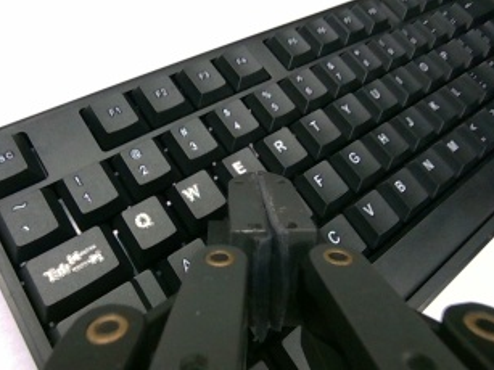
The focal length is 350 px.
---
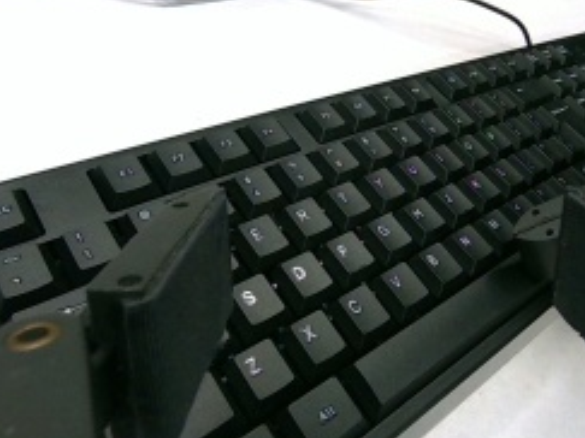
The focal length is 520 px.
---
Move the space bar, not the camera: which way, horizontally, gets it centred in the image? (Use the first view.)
left
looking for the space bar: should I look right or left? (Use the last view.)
right
